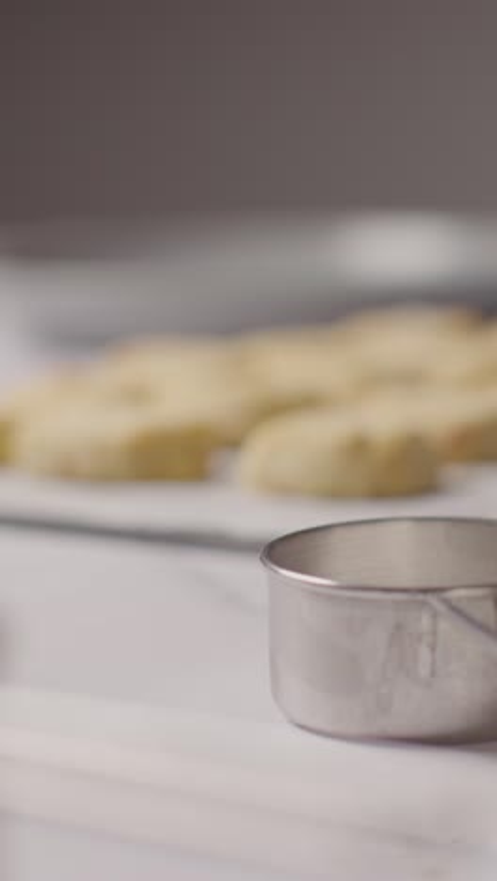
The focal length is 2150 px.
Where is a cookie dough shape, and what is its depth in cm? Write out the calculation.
Location: (115, 443)
Endpoints: (14, 441), (213, 443)
Size in pixels = sqrt((213 - 14)^2 + (443 - 441)^2) = 199 px
True size ≈ 5.6 cm
Distance from the camera = focal length * true size / size in pixels = 2150 * 5.6 / 199 = 60.5 cm
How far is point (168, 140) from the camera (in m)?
0.827
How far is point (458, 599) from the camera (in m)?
0.413
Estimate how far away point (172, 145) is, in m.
0.818
